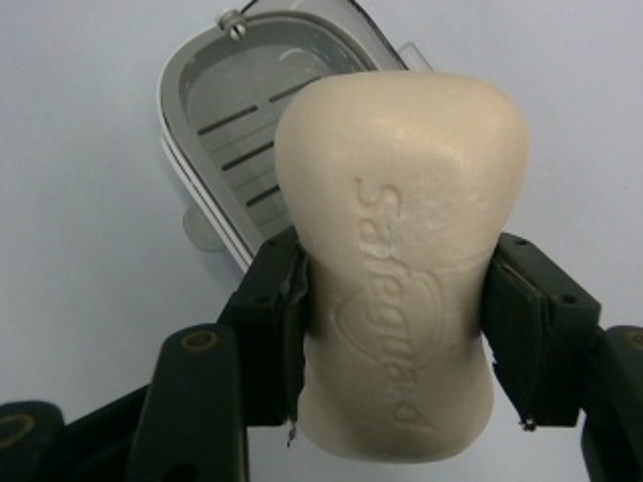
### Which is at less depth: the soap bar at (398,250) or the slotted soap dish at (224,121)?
soap bar

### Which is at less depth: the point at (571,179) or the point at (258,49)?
point at (258,49)

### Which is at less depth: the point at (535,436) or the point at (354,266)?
point at (354,266)

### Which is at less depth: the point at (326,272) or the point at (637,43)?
point at (326,272)

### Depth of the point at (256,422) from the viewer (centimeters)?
7.6

